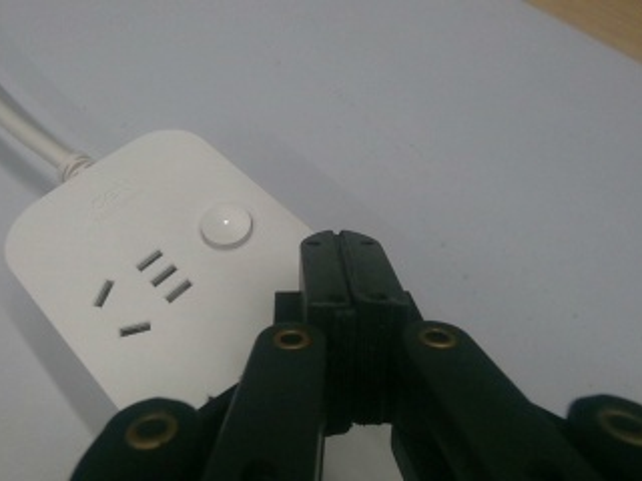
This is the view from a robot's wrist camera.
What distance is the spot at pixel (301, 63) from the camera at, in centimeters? 20.9 cm
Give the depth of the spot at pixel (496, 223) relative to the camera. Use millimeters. 172 mm
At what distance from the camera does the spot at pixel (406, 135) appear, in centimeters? 19.0 cm
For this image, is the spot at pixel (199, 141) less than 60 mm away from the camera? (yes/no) no
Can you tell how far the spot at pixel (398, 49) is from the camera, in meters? 0.219 m
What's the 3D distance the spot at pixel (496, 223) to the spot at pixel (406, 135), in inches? 2.1 in
